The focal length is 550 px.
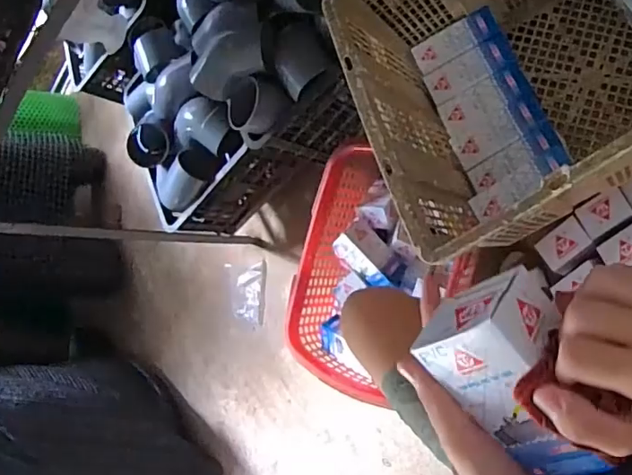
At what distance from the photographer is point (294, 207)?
131.7 cm

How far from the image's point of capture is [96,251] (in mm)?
1617

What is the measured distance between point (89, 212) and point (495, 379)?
1.898 meters

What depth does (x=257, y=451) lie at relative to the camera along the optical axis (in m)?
1.414

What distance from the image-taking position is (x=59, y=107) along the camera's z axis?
1847mm

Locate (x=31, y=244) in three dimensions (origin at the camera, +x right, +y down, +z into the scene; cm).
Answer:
(-88.5, 2.8, 151.8)

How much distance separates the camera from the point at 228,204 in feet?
3.915

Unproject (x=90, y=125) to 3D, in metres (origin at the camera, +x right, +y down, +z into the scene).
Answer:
(-0.851, -0.386, 1.881)

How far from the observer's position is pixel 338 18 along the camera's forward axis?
0.619 metres

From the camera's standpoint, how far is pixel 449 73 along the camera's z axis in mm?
722

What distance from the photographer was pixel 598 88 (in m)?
0.666

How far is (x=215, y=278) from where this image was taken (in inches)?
59.41

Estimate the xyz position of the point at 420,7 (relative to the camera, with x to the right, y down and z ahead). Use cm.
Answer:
(13.1, -31.5, 70.3)

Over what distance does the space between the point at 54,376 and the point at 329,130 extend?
1.040 metres

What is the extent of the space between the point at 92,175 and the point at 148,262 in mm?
513

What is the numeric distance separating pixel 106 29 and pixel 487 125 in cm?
54.9
